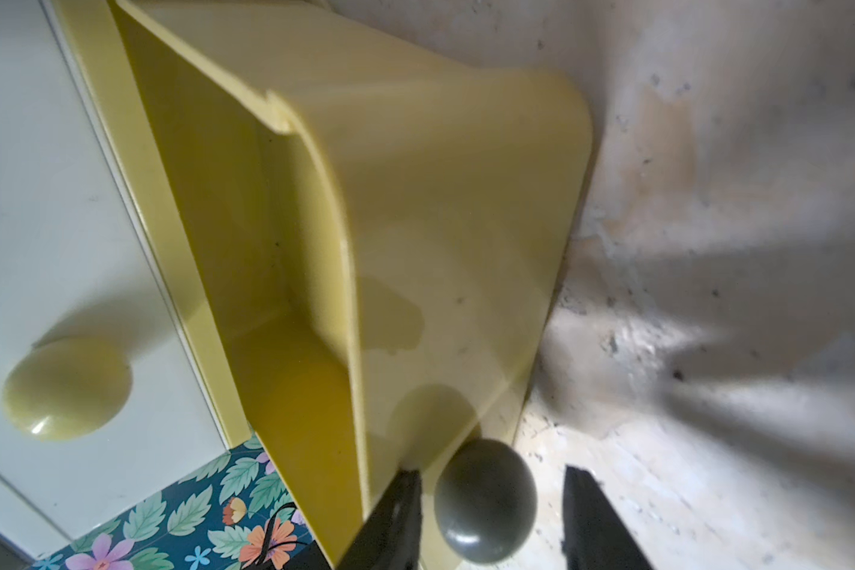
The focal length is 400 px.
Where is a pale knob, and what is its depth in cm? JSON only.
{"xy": [68, 386], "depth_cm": 12.1}
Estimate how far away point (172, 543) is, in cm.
62.8
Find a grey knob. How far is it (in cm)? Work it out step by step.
Position in the image: (488, 493)
Edges: (445, 468), (528, 536)
Apparent span = √((528 - 445)² + (536 - 468)²) = 107 px
Actual span ≈ 2.5 cm
Depth = focal length · actual span / apparent span = 400 · 2.5 / 107 = 9.3 cm
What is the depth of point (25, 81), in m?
0.097
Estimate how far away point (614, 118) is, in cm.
8.4
